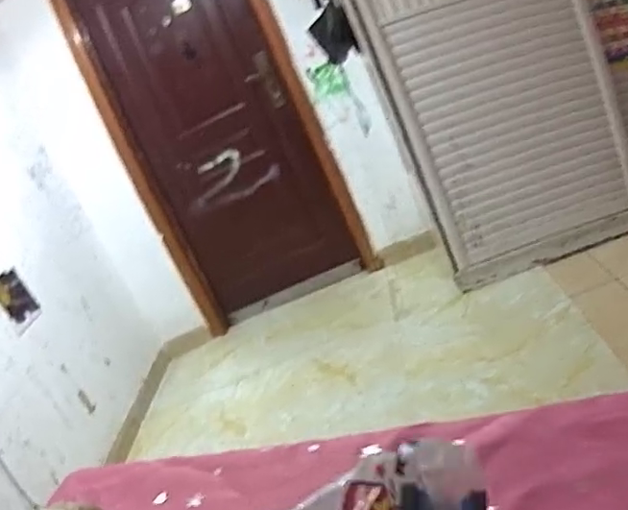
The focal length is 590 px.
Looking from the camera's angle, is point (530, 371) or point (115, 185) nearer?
point (530, 371)

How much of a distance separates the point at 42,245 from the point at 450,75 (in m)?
1.72

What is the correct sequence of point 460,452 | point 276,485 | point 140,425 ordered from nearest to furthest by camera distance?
point 460,452, point 276,485, point 140,425

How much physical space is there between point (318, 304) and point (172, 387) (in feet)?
2.56

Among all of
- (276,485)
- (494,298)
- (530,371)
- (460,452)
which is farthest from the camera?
(494,298)

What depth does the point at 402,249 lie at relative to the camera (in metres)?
2.77

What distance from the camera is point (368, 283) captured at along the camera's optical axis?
8.785ft

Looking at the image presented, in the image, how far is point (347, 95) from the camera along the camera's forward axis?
2529mm

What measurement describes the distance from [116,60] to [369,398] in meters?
1.95

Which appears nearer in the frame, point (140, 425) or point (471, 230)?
point (471, 230)

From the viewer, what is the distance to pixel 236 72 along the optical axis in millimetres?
2616

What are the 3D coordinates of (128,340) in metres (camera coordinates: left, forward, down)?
(0.892, 2.705, 0.368)

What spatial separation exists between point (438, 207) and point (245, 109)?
107.4cm

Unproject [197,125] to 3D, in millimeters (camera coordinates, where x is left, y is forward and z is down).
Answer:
(555, 2697, -612)

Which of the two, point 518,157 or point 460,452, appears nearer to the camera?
point 460,452

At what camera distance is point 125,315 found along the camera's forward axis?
2.77m

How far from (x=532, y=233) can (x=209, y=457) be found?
6.336ft

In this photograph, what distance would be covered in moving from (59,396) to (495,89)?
74.86 inches

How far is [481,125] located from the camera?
1995 millimetres

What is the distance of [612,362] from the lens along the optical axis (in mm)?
1429

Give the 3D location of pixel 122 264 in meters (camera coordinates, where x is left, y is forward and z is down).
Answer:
(0.966, 2.880, 0.017)

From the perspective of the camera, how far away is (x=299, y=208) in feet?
9.17

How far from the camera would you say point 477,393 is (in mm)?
1589
